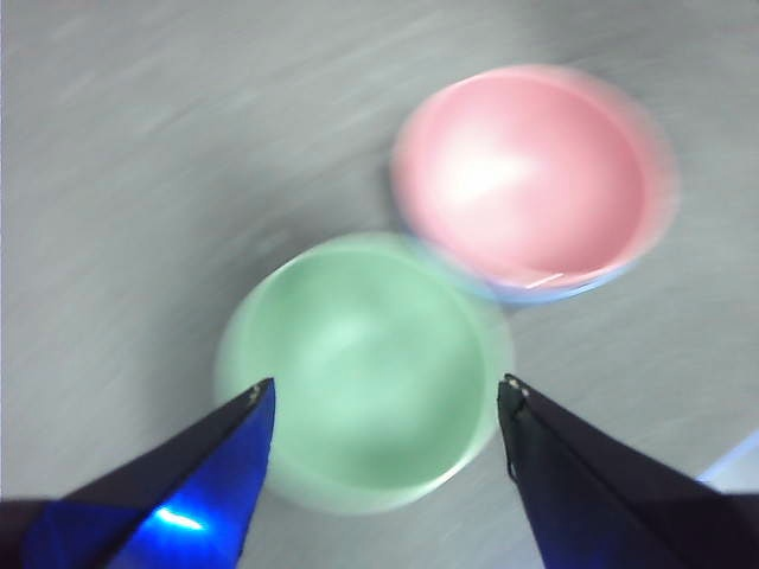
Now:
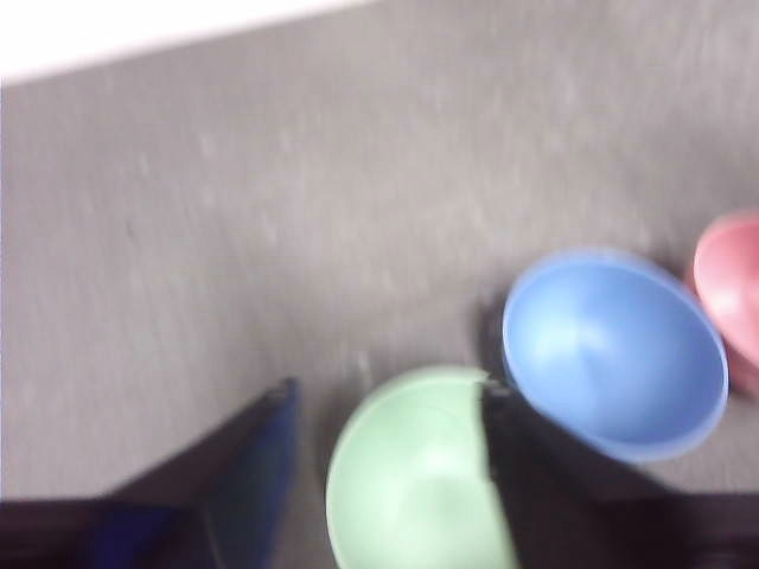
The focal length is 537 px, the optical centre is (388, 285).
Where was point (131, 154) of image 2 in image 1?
[4, 35]
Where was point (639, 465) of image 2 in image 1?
[575, 307]
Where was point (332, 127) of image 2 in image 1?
out of view
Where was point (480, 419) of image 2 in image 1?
on the gripper
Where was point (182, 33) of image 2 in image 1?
out of view
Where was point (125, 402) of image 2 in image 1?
[33, 306]
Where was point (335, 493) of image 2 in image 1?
[243, 371]
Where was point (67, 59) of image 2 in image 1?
out of view
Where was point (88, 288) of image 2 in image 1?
out of view
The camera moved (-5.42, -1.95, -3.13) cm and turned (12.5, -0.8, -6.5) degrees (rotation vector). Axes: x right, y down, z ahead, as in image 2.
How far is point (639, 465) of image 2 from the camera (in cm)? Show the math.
In image 1: (575, 307)
Lens distortion: small
Without the rotation = (575, 307) rotated by (-12.5, 0.8, 6.5) degrees = (580, 450)
Disparity in x = 580 - 639 = -59 px
Pixels from centre = 580 - 388 = 192 px
Depth = (focal length · move right - pixels from centre · move ahead) / disparity = (537 · (-5.42) - 192 · (-3.13)) / (-59) = (-2910.54 - (-600.96)) / (-59) = -2309.58 / (-59) = 39.1 cm
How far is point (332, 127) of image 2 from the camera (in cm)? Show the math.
In image 1: out of view, so can't triangulate
Depth ≈ 61.6 cm
